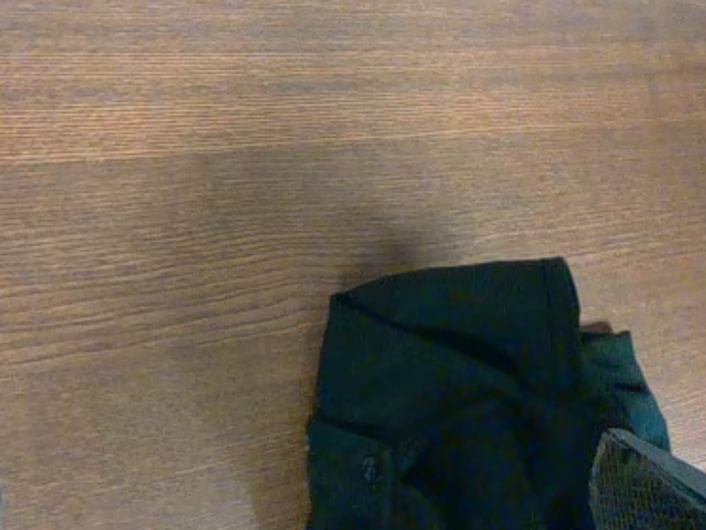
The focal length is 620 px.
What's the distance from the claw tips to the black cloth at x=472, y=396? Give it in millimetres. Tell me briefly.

Estimated at 233 millimetres.

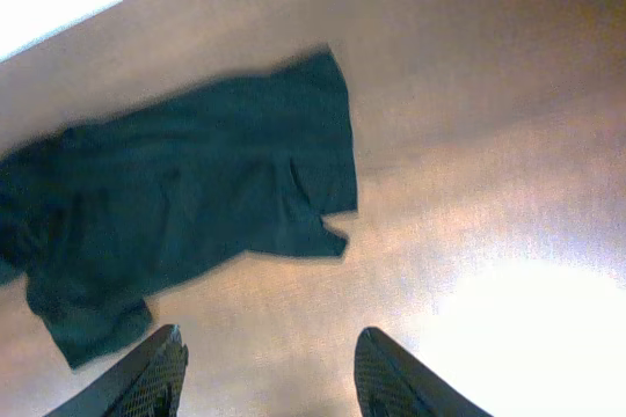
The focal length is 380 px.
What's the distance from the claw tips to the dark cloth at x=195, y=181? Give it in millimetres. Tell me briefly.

Estimated at 436 millimetres.

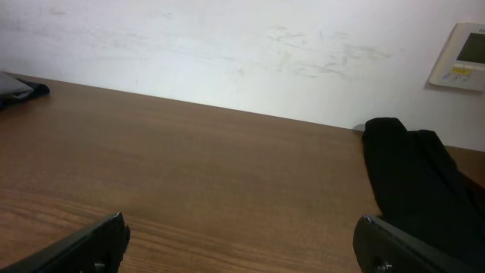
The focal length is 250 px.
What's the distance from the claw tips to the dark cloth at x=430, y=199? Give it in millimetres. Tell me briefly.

Estimated at 436 millimetres.

